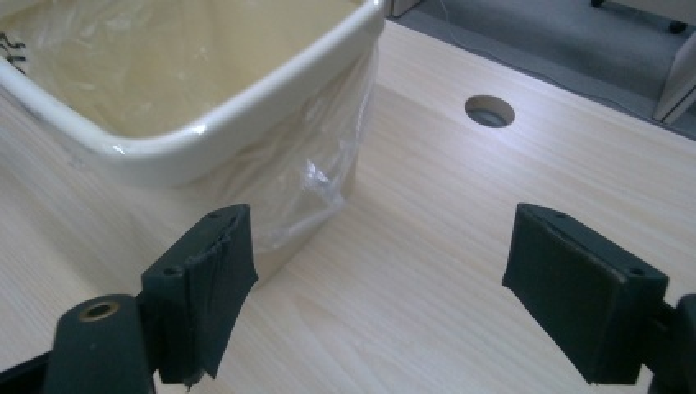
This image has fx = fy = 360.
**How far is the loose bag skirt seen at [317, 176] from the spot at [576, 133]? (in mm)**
That's roughly 289 millimeters.

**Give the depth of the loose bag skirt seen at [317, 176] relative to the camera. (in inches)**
About 7 inches from the camera.

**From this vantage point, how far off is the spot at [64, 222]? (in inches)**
Maybe 11 inches.

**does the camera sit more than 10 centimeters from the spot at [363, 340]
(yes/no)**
Yes.

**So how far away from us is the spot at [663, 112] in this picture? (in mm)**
Looks like 1271 millimeters.

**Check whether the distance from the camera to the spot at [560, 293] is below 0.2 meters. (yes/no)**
Yes.

